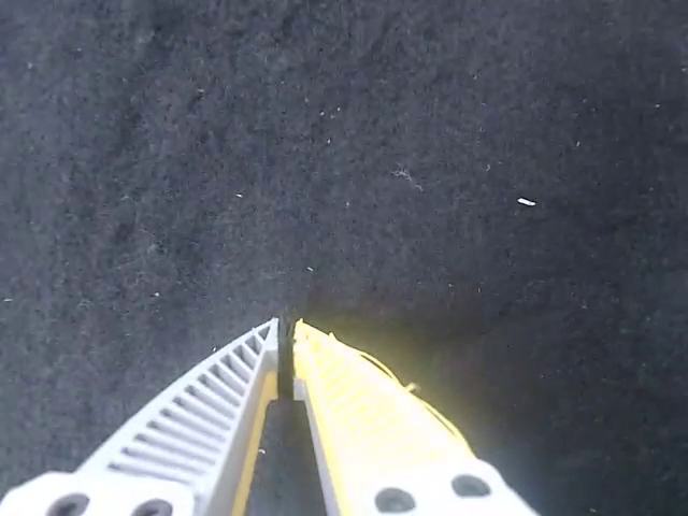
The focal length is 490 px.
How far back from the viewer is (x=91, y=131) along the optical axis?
14.0cm

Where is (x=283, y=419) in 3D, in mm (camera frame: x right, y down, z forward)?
(-13, 43, 127)

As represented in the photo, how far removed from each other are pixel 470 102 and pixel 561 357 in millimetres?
73

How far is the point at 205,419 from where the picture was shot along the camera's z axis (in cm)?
9.0

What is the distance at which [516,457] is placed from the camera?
0.128 metres

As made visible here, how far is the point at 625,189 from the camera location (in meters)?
0.130

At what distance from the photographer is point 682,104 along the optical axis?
0.131 meters

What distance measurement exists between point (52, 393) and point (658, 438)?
0.163m

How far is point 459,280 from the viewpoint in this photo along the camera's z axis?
13.3 cm

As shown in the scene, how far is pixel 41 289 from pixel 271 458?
79 mm

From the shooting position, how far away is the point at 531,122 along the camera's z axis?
0.437 ft

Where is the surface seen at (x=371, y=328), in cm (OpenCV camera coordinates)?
(1.1, 2.1, 13.2)

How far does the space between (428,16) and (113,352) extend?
127 mm

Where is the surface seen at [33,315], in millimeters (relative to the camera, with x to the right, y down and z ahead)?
(-83, 18, 137)

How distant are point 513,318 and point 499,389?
0.75 inches

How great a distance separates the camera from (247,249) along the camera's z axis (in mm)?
135

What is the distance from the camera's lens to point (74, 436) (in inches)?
5.30

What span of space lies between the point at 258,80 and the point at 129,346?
8.2 centimetres
